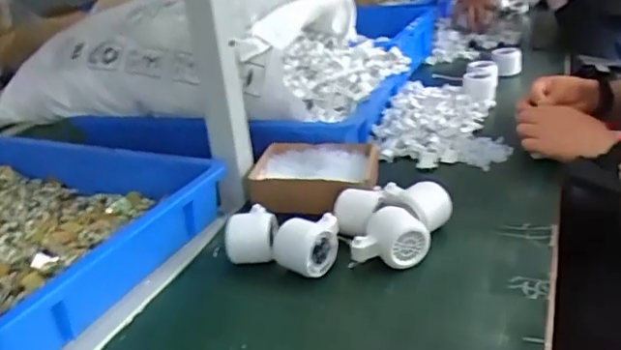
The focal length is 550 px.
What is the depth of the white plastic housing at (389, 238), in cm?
62.4
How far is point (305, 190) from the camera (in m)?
0.776
